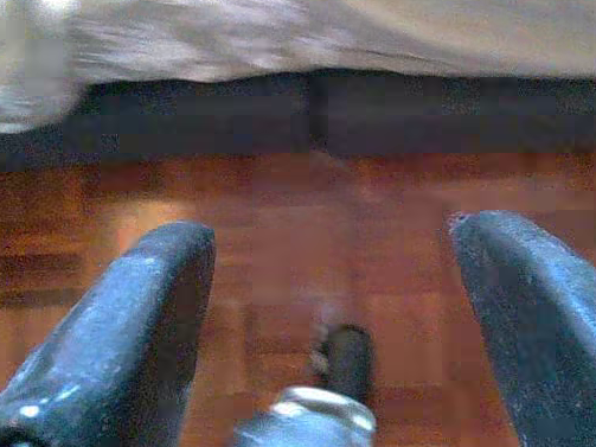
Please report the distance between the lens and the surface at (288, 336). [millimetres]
It's about 725 millimetres away.
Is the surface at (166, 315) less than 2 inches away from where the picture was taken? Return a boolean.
False
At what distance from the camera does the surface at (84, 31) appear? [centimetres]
Around 34.3 centimetres.
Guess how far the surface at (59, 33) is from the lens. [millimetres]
About 340 millimetres from the camera.
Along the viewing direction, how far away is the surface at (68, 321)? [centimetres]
The depth is 6.5 centimetres.
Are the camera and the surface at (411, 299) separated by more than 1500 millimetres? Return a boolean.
False
